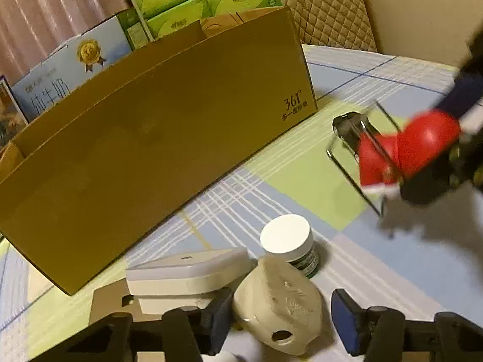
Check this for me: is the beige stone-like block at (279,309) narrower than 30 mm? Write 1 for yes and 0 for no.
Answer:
0
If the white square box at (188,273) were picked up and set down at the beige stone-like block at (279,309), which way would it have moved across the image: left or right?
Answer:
right
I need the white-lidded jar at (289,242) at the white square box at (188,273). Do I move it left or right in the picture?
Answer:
left
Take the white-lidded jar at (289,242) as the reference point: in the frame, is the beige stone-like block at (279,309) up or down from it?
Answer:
down
